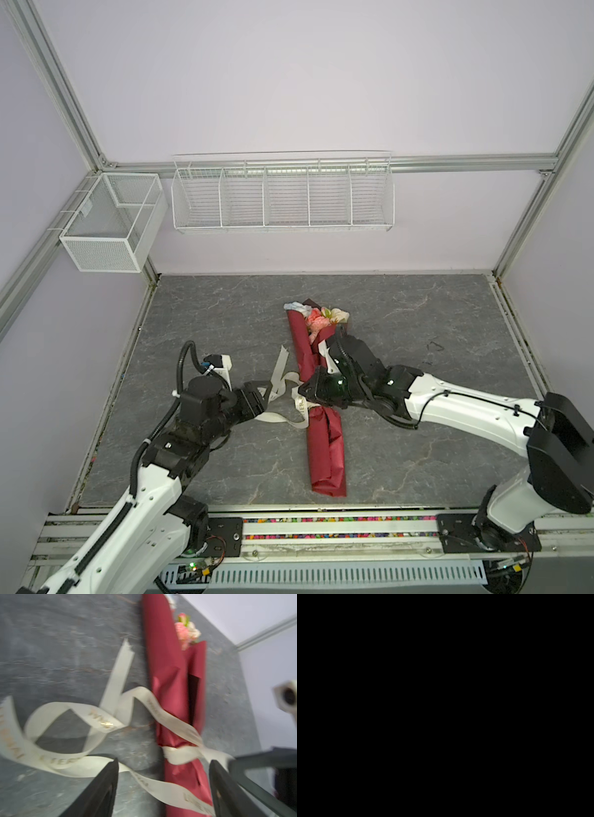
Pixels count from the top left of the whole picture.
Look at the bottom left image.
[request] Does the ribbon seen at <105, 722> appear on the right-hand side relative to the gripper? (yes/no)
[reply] no
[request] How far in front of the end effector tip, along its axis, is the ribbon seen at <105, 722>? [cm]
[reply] 9.5 centimetres
